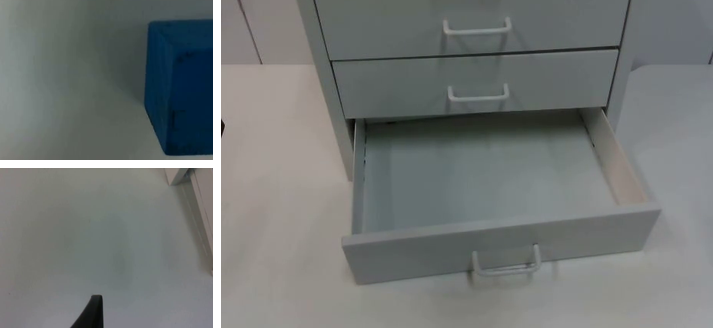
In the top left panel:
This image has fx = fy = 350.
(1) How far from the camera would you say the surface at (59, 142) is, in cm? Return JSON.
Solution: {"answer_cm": 19.7}
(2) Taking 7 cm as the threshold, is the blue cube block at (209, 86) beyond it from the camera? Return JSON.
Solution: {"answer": true}
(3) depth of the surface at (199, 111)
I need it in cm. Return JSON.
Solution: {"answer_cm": 13.8}
